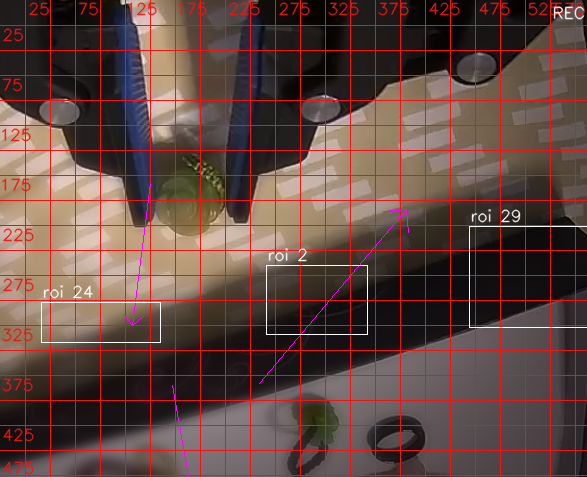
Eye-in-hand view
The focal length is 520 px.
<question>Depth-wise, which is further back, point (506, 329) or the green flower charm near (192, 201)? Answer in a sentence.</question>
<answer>In this photo, of point (506, 329) and the green flower charm near (192, 201), the more distant one is point (506, 329).</answer>
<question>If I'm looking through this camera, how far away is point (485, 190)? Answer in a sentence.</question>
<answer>From where the picture was taken, point (485, 190) is about 0.144 m away.</answer>
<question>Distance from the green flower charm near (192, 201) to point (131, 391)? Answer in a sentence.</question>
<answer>Point (131, 391) and the green flower charm near (192, 201) are 0.072 m apart.</answer>
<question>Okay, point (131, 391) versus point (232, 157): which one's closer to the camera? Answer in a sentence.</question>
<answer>Looking at point (131, 391) and point (232, 157), the camera sits closer to point (232, 157).</answer>
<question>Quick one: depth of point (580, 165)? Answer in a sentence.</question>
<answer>From where the picture was taken, point (580, 165) is about 0.140 m away.</answer>
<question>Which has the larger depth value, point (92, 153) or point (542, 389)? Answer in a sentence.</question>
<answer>Of the pair point (92, 153) and point (542, 389), the one farther out is point (542, 389).</answer>
